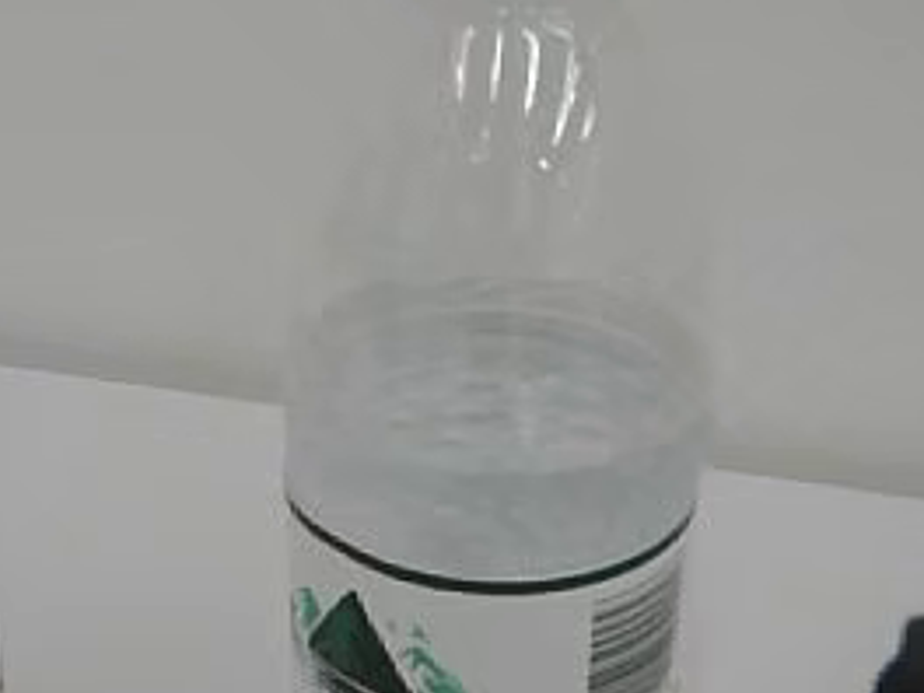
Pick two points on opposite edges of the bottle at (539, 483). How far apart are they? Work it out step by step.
Physical span ≈ 6.1 cm
Edges: (288, 483), (698, 483)
Apparent span = 698 - 288 = 410 px
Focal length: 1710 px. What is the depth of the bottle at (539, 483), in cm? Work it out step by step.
Depth = focal length × physical span / apparent span = 1710 × 6.1 / 410 = 25.4 cm
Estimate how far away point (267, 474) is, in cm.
49.8
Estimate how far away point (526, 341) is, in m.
0.235
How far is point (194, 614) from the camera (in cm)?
43.8
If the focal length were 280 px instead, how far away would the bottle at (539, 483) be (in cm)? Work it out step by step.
Depth = focal length × physical span / apparent span = 280 × 6.1 / 410 = 4.2 cm
